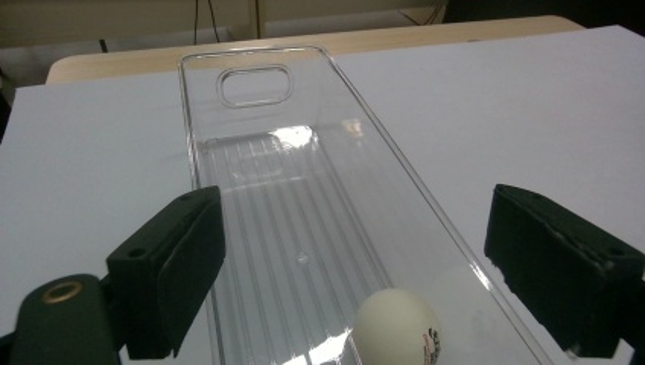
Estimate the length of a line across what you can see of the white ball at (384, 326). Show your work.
Actual size ≈ 3.7 cm
Opposite edges: (355, 326), (437, 326)
Size in pixels = 437 - 355 = 82 px
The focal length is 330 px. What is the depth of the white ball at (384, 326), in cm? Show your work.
Distance = focal length * actual size / size in pixels = 330 * 3.7 / 82 = 14.9 cm
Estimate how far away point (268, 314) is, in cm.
18.0
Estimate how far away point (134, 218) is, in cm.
21.3
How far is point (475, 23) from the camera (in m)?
0.54
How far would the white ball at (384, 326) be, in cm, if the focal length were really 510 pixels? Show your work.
Distance = focal length * actual size / size in pixels = 510 * 3.7 / 82 = 23.0 cm
